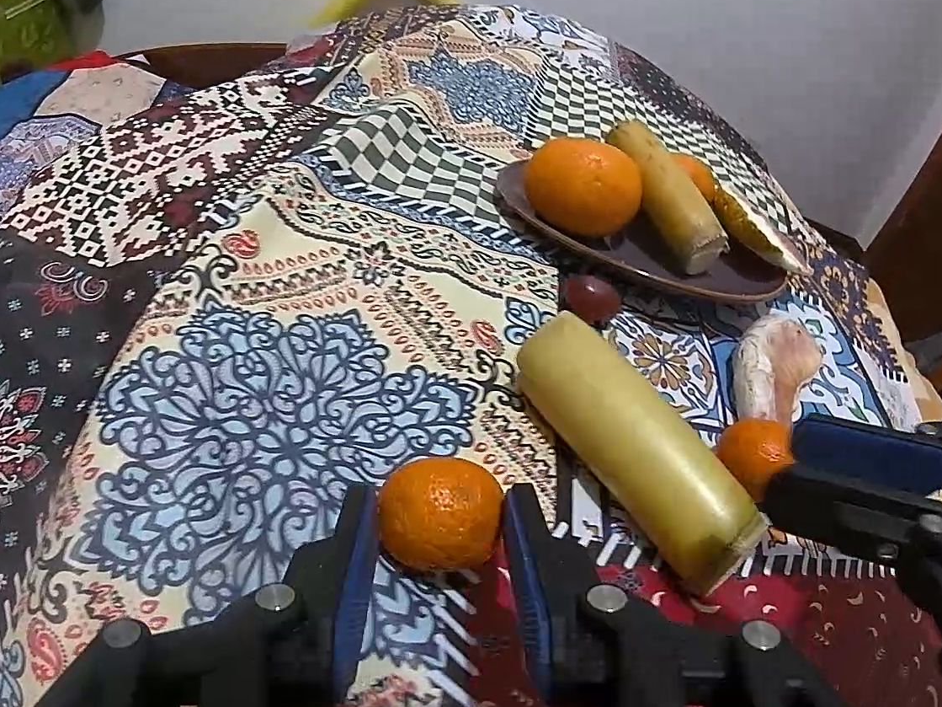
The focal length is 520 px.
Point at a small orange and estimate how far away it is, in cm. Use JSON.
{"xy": [440, 504], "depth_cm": 11.6}
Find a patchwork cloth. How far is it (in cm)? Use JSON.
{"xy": [267, 291], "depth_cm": 19.4}
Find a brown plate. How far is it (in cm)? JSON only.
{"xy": [636, 253], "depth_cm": 28.5}
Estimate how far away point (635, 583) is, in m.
0.149
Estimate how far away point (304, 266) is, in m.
0.206
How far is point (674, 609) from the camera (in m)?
0.144
